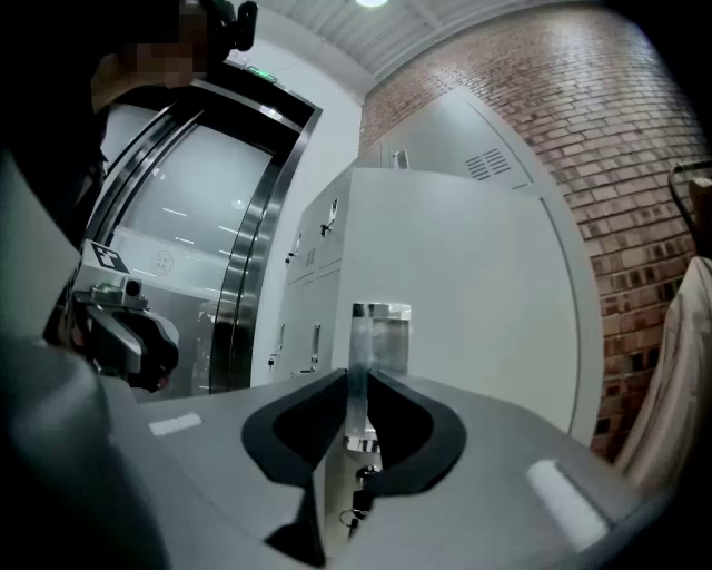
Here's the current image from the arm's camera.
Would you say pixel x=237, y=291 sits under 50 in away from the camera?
Yep.
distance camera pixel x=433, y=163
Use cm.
28.9
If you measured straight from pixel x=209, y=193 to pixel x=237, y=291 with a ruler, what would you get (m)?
0.688
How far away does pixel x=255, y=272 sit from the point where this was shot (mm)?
717
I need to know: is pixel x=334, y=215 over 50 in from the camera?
Nope.
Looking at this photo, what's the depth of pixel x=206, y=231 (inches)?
29.8
